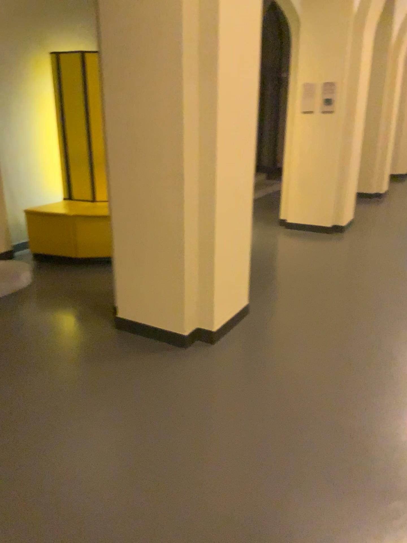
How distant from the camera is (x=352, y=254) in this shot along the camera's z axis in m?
4.59

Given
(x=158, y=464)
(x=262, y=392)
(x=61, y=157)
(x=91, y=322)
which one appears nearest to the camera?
(x=158, y=464)

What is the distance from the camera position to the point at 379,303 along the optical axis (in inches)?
138

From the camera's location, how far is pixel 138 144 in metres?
2.59

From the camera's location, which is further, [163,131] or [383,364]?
[383,364]

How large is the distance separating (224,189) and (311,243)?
2.53 m

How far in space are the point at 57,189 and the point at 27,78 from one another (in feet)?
3.51

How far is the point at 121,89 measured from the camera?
255 cm

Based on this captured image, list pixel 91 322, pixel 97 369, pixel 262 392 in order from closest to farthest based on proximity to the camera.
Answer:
pixel 262 392
pixel 97 369
pixel 91 322

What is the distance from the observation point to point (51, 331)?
302 cm

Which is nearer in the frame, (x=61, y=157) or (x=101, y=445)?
(x=101, y=445)

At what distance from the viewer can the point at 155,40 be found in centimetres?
236

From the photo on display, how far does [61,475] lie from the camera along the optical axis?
183 cm

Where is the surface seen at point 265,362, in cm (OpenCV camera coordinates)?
(37, 57, 267)

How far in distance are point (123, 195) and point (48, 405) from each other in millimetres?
1261

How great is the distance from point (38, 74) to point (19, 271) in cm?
191

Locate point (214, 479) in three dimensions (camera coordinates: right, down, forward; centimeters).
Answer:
(5, 86, 182)

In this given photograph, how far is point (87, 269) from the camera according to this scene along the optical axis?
13.8 feet

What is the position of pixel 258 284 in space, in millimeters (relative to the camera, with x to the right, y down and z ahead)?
(472, 157, 3828)

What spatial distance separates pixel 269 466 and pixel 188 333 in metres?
1.10

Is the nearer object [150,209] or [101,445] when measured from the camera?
[101,445]

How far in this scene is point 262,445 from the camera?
201 centimetres

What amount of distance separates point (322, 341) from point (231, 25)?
76.9 inches
